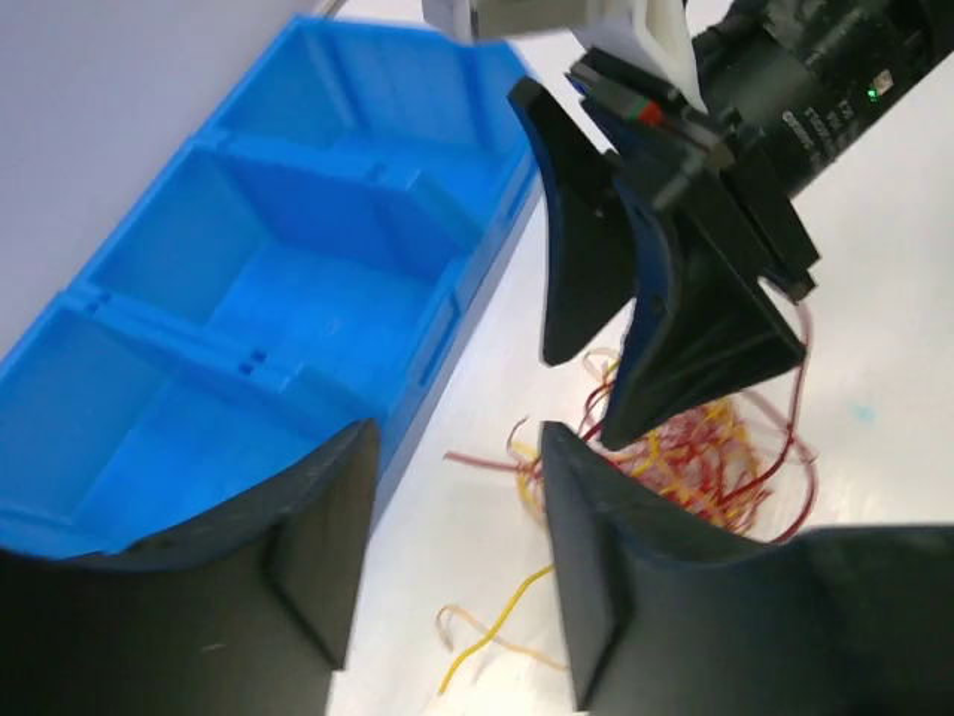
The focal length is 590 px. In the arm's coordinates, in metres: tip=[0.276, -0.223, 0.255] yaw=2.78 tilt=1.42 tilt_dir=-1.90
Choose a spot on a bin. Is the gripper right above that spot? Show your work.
Bin: pixel (255, 299)
Spot straight below the gripper: (557, 589)
Gap right in the image: about -0.241 m
Gap up in the image: about 0.246 m
Image right, in the arm's axes = (cos(yaw), sin(yaw)) = (cos(2.78), sin(2.78)) = (-0.935, 0.354)
Image up, in the arm's axes = (-sin(yaw), cos(yaw)) = (-0.354, -0.935)
Move = gap right * image right + gap up * image up = -0.241 * (-0.935, 0.354) + 0.246 * (-0.354, -0.935) = (0.138, -0.315) m
New position = tip + move = (0.276, -0.223) + (0.138, -0.315) = (0.414, -0.538) m
Distance to move = sqrt(0.138^2 + (-0.315)^2) = 0.344 m
Lined up (within 0.02 m)? 0.344 >= 0.02, so no
